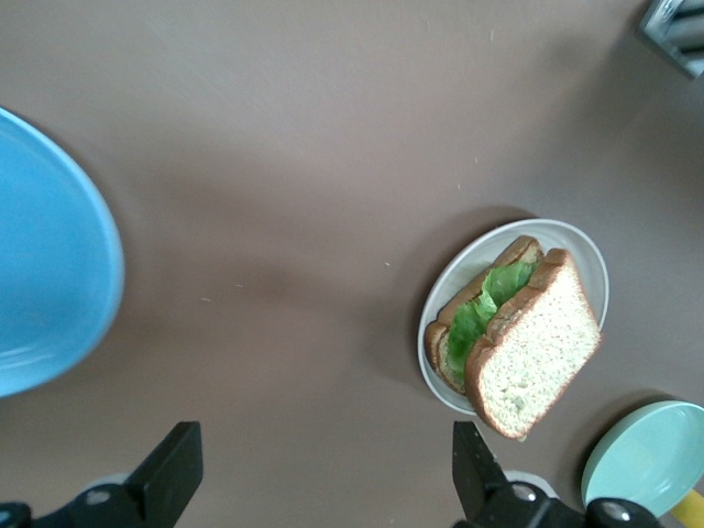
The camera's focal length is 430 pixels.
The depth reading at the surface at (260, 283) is 34 cm.
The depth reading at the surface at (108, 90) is 27 cm.
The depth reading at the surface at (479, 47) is 32 cm.
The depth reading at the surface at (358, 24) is 29 cm.
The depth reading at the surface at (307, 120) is 31 cm.
